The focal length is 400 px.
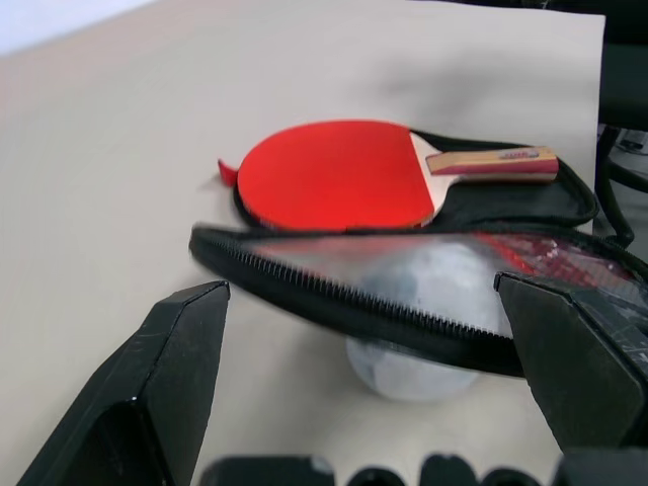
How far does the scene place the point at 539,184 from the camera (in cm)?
29.9

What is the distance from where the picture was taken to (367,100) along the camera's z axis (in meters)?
0.401

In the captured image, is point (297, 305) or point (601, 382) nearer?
point (601, 382)

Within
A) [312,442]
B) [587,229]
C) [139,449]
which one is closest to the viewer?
[139,449]

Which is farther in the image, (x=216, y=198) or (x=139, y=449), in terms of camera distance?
(x=216, y=198)

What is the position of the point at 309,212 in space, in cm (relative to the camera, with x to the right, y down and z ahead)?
(-0.9, -2.2, 27.5)

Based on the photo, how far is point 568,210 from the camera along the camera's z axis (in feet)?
0.908

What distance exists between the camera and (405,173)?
30.3cm

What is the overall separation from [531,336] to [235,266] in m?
0.076

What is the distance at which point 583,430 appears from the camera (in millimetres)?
70

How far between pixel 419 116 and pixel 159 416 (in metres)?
0.370

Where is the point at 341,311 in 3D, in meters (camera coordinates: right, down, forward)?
(0.005, 0.018, 0.105)

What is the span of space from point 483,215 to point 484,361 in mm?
200

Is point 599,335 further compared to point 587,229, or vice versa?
point 587,229

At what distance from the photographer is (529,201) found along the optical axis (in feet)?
0.938

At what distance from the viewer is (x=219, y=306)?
9.8 cm

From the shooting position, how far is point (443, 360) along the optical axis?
9.9 centimetres

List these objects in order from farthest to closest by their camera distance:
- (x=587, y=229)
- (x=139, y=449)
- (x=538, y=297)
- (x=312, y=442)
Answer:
1. (x=587, y=229)
2. (x=312, y=442)
3. (x=538, y=297)
4. (x=139, y=449)

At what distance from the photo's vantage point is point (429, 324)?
0.100 m

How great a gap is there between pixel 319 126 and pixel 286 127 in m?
0.037

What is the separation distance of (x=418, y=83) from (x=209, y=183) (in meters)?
0.258

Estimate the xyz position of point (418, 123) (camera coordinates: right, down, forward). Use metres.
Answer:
(0.090, -0.114, 0.371)

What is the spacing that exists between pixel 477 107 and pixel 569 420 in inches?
14.71
